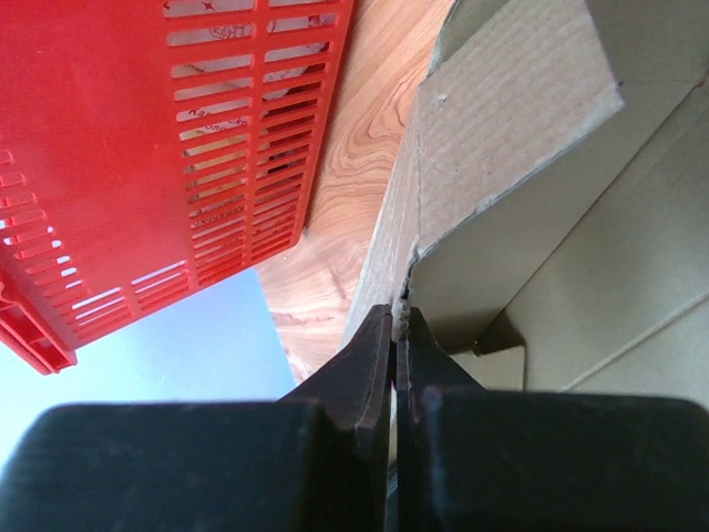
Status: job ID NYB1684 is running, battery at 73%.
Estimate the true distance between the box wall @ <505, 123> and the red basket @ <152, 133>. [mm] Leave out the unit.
217
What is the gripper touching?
The gripper is closed on the edge of a cardboard box.
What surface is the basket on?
The basket is on a surface with a brown wood-grain pattern.
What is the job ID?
The job ID is NYB1684.
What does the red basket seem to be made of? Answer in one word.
Plastic
